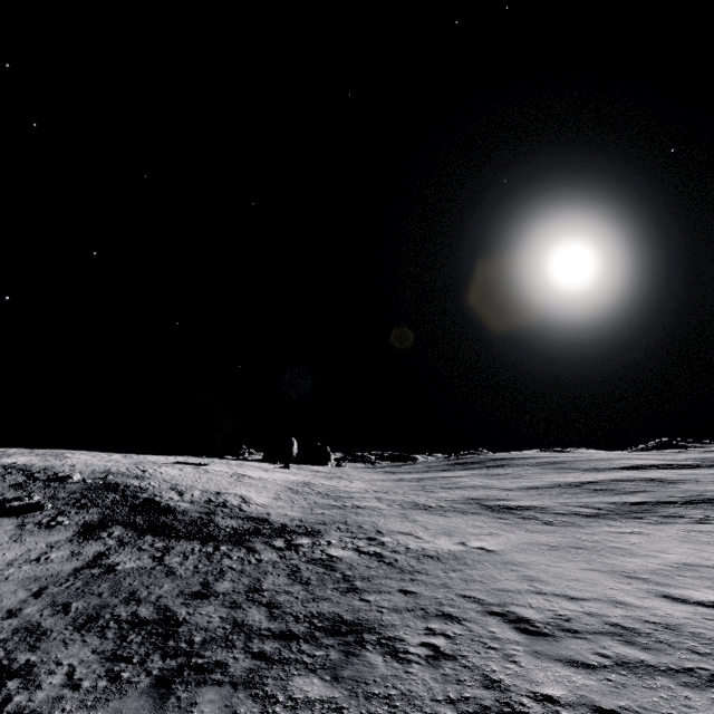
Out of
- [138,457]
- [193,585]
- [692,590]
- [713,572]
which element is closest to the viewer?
[692,590]

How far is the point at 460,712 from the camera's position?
19.1ft

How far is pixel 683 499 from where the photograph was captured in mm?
25266

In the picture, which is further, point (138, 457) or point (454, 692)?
point (138, 457)

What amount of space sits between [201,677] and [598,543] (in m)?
16.3

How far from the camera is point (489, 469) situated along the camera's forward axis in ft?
243

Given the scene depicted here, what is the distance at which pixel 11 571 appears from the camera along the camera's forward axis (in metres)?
16.6

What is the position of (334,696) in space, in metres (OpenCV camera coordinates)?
(-0.42, 6.25, 6.57)

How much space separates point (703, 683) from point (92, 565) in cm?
2221

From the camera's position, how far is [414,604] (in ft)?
34.3

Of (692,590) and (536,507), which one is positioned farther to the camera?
(536,507)

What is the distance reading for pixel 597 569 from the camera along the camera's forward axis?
12.4m

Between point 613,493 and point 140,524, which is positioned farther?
point 613,493

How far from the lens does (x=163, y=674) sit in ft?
26.3

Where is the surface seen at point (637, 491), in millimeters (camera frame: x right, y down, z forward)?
(23861, 11432, 30359)

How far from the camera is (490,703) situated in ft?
19.6

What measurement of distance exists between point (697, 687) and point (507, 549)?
1036 cm

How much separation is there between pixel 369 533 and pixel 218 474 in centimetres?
3134

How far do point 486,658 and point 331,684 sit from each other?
3174 mm

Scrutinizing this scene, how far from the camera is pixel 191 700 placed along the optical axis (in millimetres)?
6930

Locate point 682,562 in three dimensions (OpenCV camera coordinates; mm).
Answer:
(11408, 7221, 12523)

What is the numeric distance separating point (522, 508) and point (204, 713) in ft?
82.7

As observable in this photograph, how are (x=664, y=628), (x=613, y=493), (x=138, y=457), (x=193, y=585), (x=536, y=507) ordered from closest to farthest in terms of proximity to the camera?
1. (x=664, y=628)
2. (x=193, y=585)
3. (x=536, y=507)
4. (x=613, y=493)
5. (x=138, y=457)
